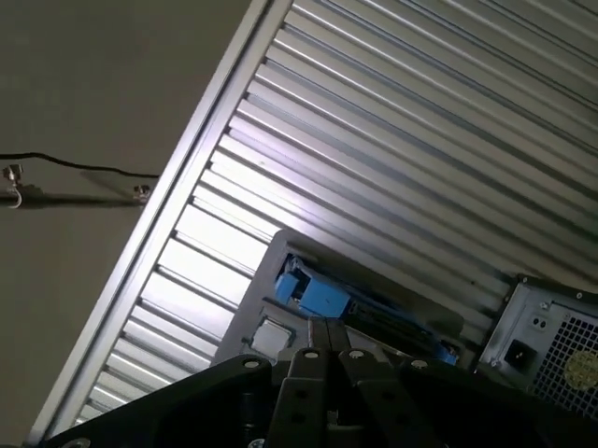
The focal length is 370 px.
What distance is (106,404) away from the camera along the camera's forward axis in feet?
1.254

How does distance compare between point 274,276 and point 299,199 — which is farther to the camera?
point 299,199

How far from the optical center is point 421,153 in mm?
376

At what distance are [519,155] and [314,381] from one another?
37.5 centimetres

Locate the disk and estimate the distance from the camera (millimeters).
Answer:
(388, 321), 228 millimeters

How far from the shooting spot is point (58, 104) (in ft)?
3.740

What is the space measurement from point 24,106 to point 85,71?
219 millimetres

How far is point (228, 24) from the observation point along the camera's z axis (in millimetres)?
1125

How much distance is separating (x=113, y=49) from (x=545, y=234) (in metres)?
1.262

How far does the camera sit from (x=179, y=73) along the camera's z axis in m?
1.126

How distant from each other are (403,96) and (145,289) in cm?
32.9

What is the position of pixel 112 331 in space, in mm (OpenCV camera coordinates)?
(-193, 107, 378)

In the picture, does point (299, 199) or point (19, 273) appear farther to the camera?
point (19, 273)

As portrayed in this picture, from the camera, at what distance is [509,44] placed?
0.372 metres

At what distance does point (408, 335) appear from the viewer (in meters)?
0.228

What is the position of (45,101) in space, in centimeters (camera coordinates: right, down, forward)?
(-79.4, -39.7, 113.9)

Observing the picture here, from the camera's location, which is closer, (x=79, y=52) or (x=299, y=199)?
(x=299, y=199)

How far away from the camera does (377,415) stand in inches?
3.21
